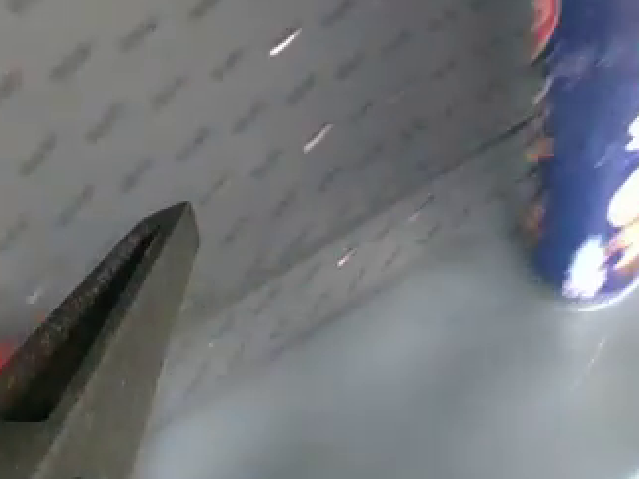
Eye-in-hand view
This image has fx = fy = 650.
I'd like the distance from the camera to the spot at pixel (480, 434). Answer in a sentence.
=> The spot at pixel (480, 434) has a depth from the camera of 28.4cm.
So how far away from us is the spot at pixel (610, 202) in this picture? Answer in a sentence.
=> The spot at pixel (610, 202) has a depth from the camera of 27.1cm.
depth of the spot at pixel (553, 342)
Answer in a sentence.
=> The camera sees the spot at pixel (553, 342) at a depth of 30.7cm.
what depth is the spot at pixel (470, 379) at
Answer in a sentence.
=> Along the camera's viewing axis, the spot at pixel (470, 379) is 30.3cm out.
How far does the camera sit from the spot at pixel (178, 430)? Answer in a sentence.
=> The estimated depth of the spot at pixel (178, 430) from the camera is 32.1cm.
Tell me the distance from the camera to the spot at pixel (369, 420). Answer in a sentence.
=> The photo places the spot at pixel (369, 420) at a depth of 29.9cm.
